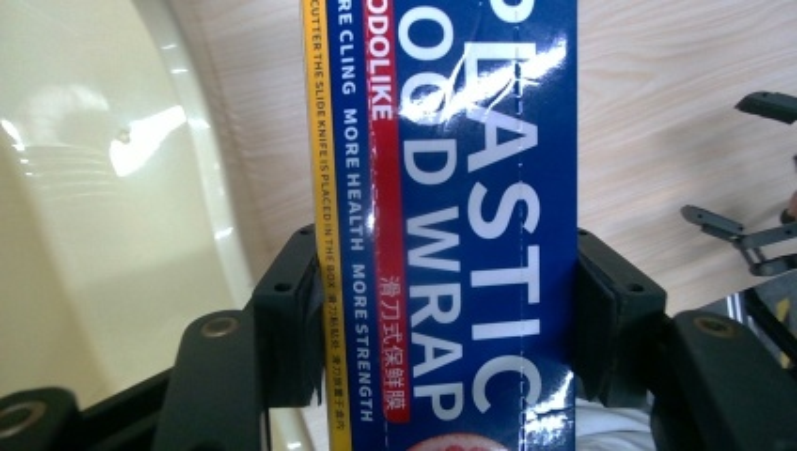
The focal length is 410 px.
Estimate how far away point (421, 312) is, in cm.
8.2
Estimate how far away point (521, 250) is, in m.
0.083
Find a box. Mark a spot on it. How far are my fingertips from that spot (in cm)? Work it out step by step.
Where the fingertips would meet: pixel (433, 252), depth ≈ 11.4 cm
Box: pixel (440, 77), depth ≈ 7.8 cm
Forward = object depth - fingertip depth = 7.8 - 11.4 = -3.6 cm
Right of the fingertips ≈ -0.2 cm
Down from the fingertips ≈ -3.6 cm
Total distance = √(forward² + right² + down²) = √((-3.6)² + (-0.2)² + (-3.6)²) = 5.1 cm
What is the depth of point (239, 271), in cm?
16.2
